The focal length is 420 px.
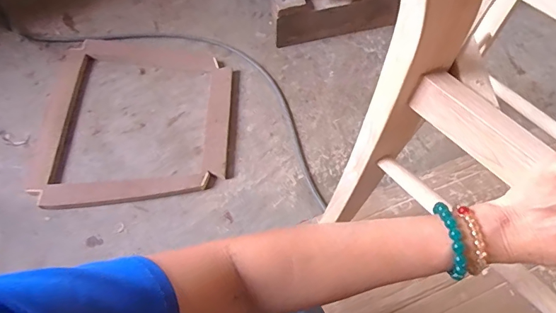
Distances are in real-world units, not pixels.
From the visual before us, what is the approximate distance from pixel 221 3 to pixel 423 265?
38.57 inches

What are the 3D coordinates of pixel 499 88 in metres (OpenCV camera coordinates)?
(0.405, -0.124, 0.767)

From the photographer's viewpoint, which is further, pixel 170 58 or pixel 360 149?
pixel 170 58

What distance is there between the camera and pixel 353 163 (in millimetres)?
548

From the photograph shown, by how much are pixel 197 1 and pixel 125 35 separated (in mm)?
214

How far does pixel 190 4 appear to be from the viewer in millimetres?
1131

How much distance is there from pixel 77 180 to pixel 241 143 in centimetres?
35.8

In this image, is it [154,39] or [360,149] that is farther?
[154,39]

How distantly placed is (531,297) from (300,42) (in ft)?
2.614

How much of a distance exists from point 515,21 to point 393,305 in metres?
0.827

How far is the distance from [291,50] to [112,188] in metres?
0.543

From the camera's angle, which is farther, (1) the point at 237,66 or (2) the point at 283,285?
(1) the point at 237,66

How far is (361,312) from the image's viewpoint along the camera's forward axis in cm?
79.8

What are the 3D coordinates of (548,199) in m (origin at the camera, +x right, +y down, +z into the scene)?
(0.200, 0.032, 0.309)

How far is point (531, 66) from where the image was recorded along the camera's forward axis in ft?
3.483

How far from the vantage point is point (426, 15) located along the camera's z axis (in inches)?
11.44

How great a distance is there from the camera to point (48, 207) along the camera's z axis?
857mm

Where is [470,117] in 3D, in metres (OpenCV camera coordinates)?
(0.159, -0.032, 0.345)

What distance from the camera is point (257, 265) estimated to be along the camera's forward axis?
318 mm

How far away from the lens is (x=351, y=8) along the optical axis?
1.027 metres

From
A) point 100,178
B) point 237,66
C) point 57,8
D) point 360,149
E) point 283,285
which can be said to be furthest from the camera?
point 57,8

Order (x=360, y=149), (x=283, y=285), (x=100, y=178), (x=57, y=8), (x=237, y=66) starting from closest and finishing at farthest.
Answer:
(x=283, y=285), (x=360, y=149), (x=100, y=178), (x=237, y=66), (x=57, y=8)

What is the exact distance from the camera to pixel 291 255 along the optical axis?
12.87 inches
